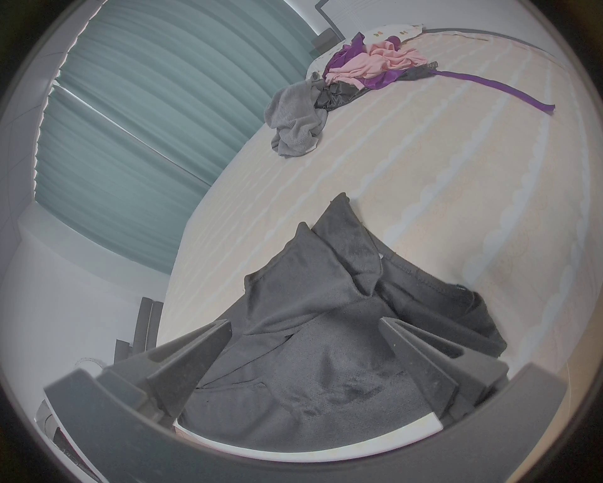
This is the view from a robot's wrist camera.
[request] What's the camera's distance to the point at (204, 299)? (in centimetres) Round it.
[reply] Approx. 35 centimetres
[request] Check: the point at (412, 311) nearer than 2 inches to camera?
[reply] No
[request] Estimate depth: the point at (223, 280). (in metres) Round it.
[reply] Approx. 0.32 metres
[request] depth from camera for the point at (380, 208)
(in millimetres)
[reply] Approx. 166 millimetres
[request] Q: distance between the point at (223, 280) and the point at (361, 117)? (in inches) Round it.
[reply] Approx. 17 inches
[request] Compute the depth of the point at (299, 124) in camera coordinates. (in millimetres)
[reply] Approx. 290 millimetres
